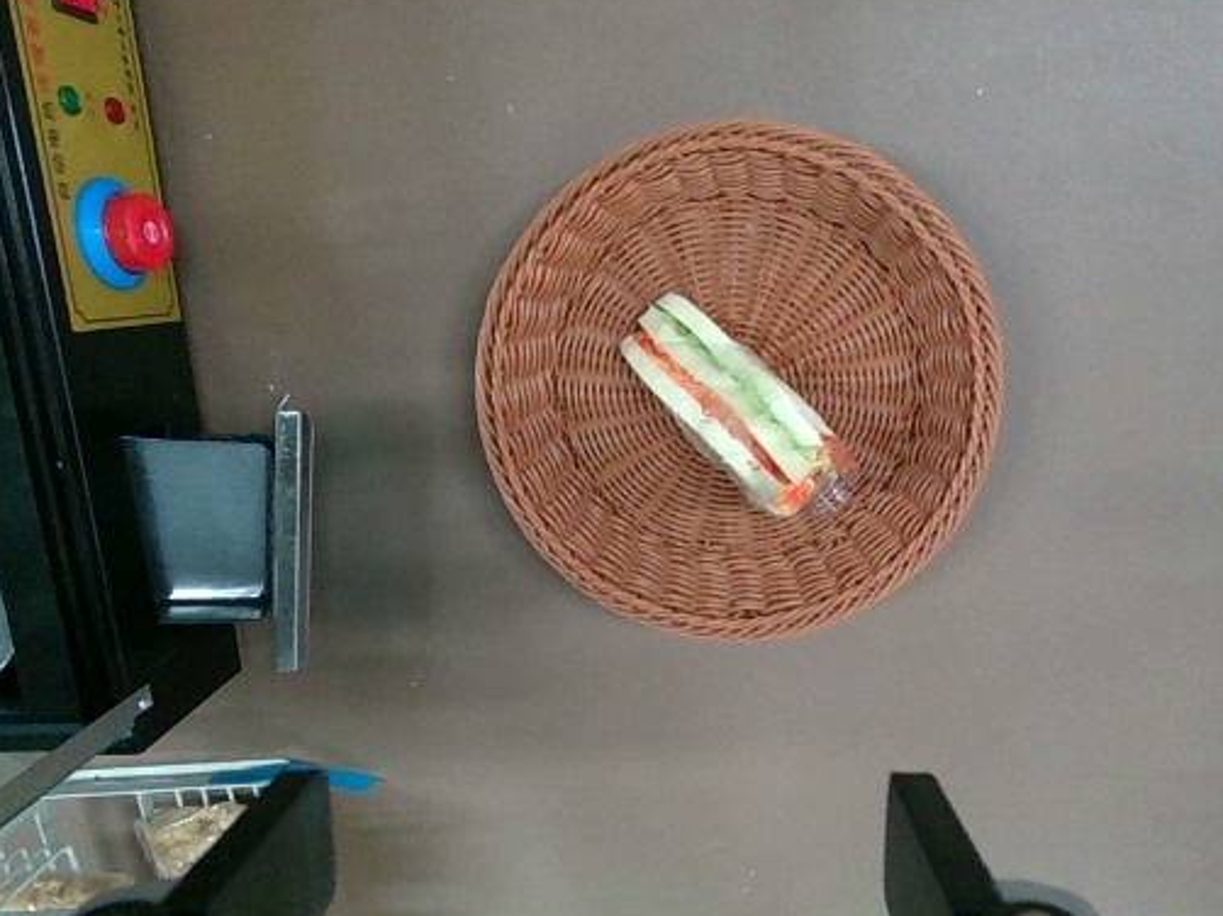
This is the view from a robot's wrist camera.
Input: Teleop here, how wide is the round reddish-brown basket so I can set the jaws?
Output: 29.2cm
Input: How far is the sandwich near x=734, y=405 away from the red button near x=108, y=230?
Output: 34.0cm
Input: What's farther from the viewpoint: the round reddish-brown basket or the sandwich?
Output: the round reddish-brown basket
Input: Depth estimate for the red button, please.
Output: 49.1cm
